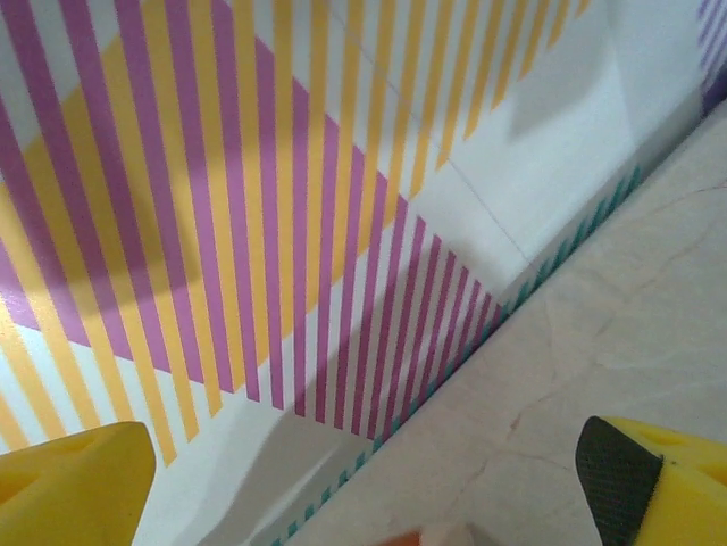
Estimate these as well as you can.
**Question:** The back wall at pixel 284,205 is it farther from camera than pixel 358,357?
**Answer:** no

